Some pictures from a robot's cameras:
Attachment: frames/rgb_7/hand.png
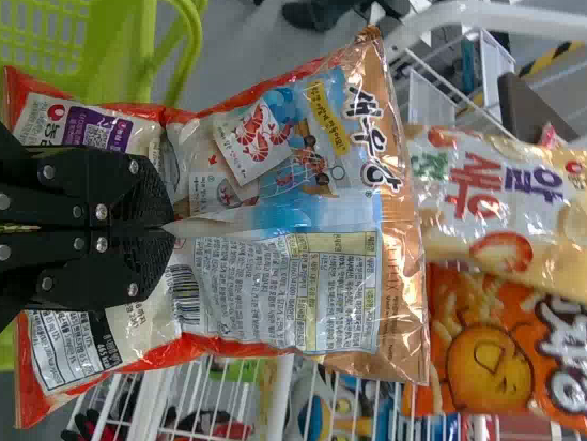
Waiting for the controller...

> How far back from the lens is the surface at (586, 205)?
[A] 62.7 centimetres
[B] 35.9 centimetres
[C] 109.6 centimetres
[B]
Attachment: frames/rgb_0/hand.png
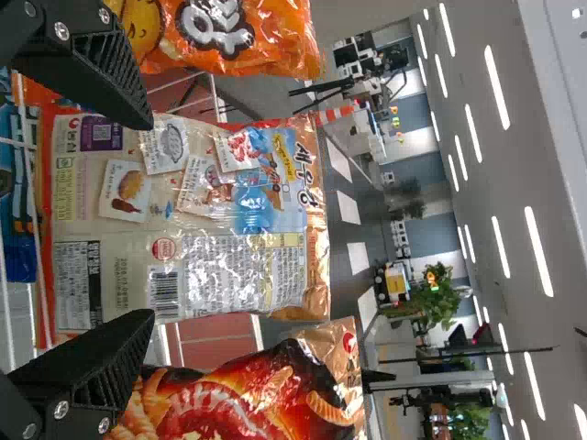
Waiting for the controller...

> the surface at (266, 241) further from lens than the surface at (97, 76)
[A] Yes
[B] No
[A]
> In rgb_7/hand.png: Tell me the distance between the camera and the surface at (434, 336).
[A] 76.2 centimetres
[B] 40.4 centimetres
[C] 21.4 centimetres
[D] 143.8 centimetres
[B]
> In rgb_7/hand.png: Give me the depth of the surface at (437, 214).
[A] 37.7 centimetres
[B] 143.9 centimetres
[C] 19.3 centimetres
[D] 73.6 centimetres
[A]
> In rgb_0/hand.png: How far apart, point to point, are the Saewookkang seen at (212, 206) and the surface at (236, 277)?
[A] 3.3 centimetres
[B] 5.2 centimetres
[B]
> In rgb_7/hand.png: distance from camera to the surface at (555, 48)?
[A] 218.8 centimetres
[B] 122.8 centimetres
[A]
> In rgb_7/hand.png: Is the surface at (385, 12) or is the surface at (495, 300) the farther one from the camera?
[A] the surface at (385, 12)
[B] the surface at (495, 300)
[A]
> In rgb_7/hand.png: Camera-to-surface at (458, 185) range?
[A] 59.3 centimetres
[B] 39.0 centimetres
[B]
